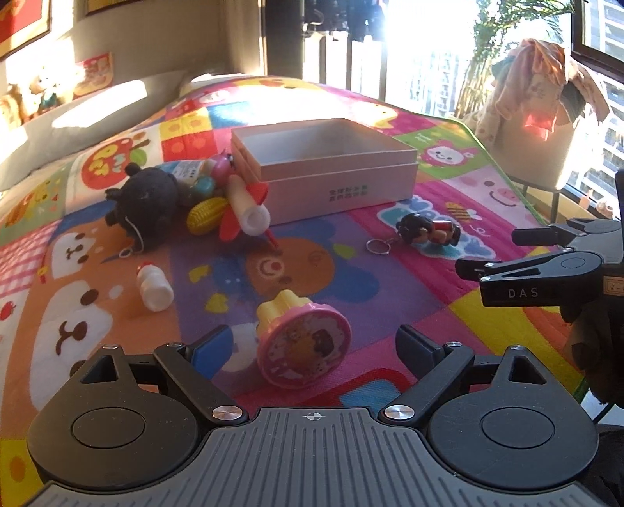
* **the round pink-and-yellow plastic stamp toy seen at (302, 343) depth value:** 5.8 inches
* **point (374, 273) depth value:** 10.0 inches
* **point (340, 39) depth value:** 92.4 inches
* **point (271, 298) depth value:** 9.0 inches
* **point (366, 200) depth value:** 13.2 inches
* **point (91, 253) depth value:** 10.8 inches
